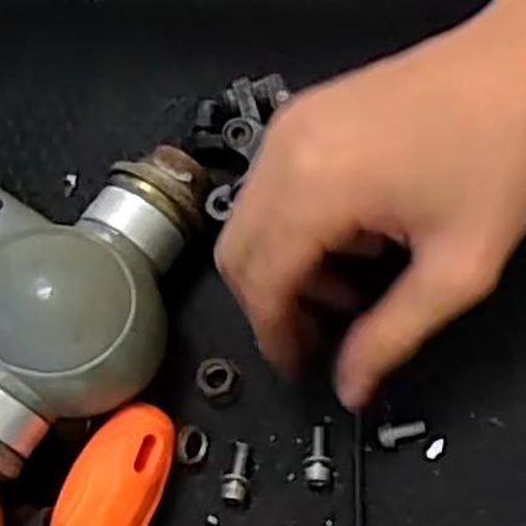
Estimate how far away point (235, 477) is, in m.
0.311
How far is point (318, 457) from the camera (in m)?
0.312
